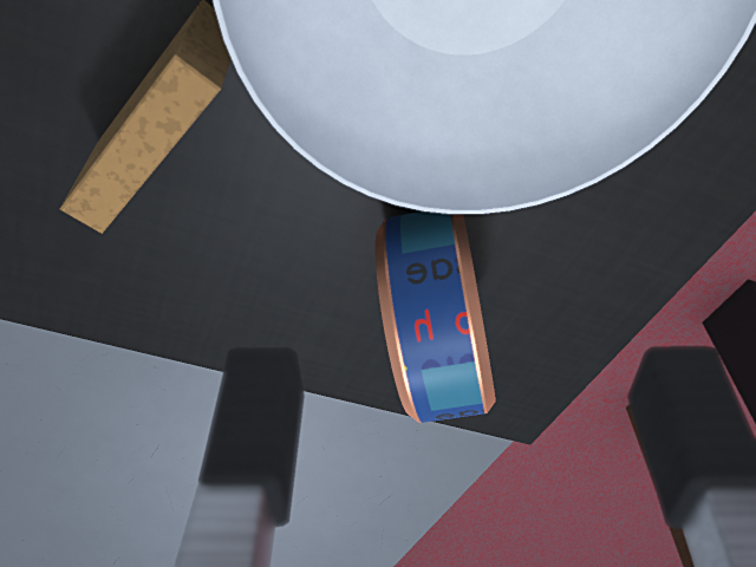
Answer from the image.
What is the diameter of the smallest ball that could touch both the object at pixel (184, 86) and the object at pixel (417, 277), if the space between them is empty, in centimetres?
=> 7.9
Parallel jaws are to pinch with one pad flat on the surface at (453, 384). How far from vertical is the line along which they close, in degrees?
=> 7
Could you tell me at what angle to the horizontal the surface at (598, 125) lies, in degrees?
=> 55
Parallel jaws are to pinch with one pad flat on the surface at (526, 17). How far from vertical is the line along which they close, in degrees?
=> 0
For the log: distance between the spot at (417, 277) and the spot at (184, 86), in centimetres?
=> 9.9
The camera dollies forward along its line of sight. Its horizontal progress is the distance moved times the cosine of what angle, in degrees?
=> 48
